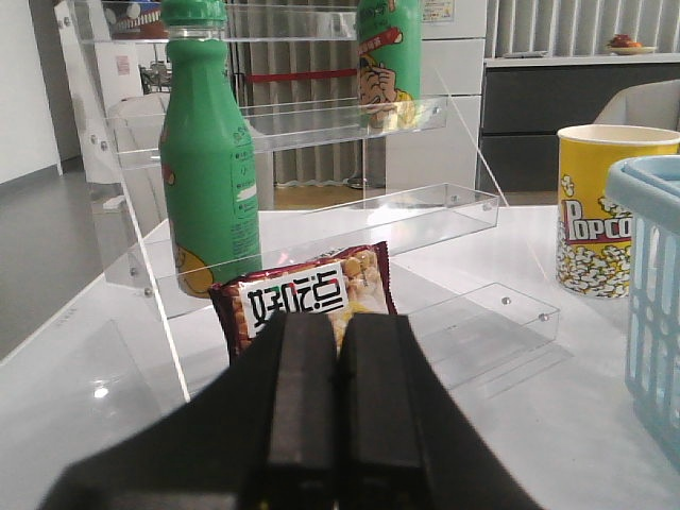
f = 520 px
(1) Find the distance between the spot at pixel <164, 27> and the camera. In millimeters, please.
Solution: Roughly 338mm.
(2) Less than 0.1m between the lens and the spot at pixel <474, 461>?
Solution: Yes.
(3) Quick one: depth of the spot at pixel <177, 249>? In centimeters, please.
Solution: Roughly 37.8cm.
